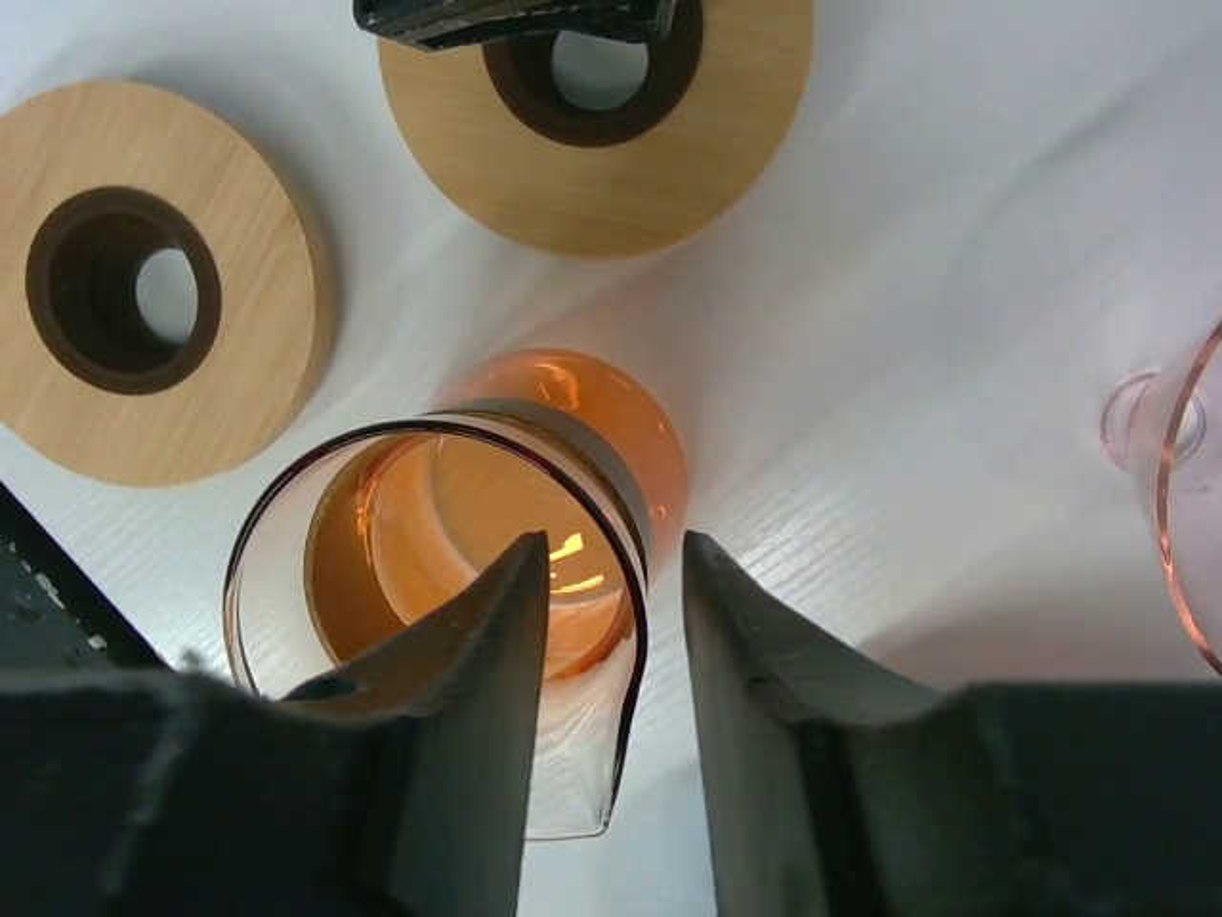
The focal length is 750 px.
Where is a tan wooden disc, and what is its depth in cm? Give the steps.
Pixel: (121, 170)
Edges: (166, 92), (166, 484)
Size in pixels = 484 - 92 = 392 px
Actual size ≈ 11.6 cm
Depth = focal length × actual size / size in pixels = 750 × 11.6 / 392 = 22.2 cm
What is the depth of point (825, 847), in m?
0.058
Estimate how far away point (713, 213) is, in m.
0.207
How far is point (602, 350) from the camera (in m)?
0.240
